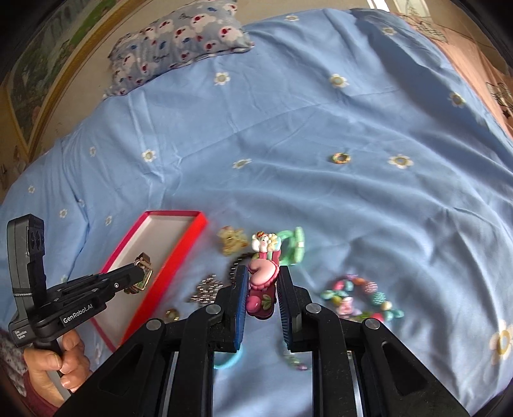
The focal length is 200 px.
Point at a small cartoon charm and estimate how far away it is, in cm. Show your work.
Position in the image: (234, 241)
Edge pixels: (226, 226), (237, 251)
Size in pixels = √((237 - 226)² + (251 - 226)²) = 27 px
True size ≈ 3.8 cm
Depth = focal length · true size / size in pixels = 200 · 3.8 / 27 = 28.1 cm
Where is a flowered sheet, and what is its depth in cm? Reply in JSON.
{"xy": [237, 138], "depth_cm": 48.4}
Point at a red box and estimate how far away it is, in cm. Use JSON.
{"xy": [166, 235], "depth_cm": 37.4}
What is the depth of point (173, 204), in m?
0.445
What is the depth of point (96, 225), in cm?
63.8
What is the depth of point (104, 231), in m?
0.569
